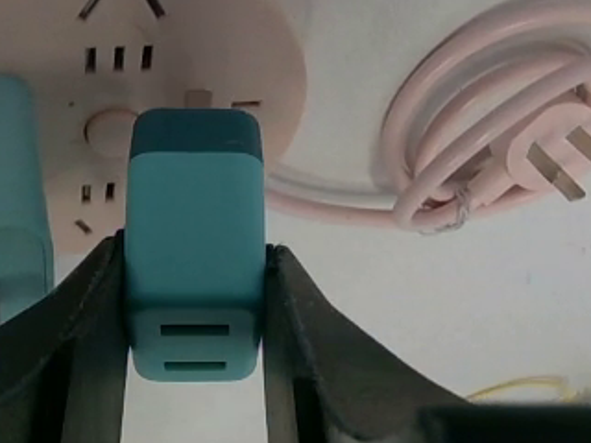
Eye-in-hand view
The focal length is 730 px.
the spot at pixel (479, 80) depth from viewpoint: 24 cm
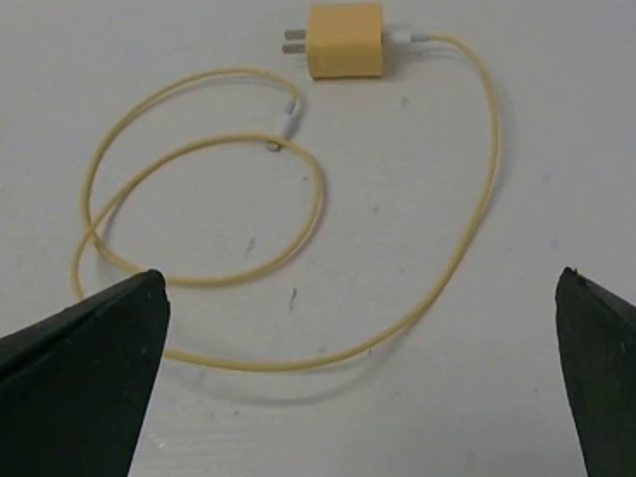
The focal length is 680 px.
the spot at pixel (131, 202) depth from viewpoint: 35 cm
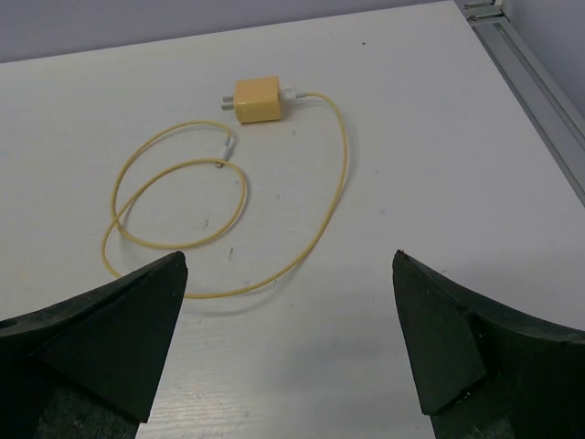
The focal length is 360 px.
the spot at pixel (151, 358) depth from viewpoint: 12 cm
